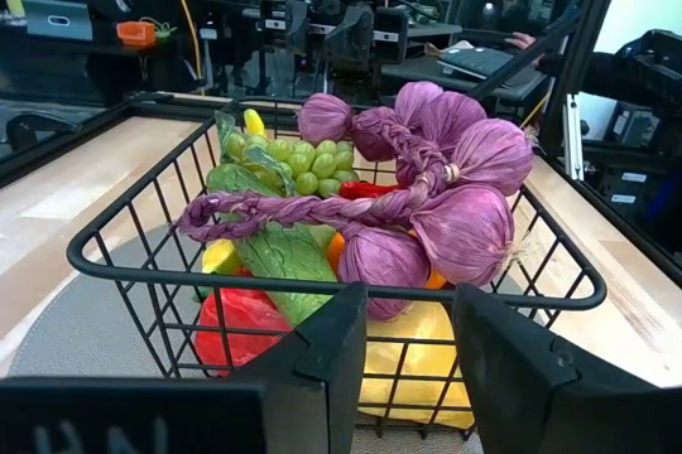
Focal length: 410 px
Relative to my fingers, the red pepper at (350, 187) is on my left.
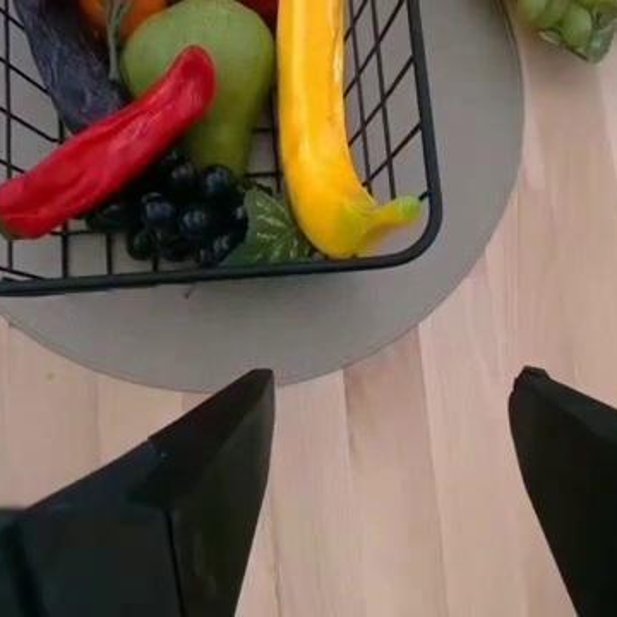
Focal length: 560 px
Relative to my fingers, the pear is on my left.
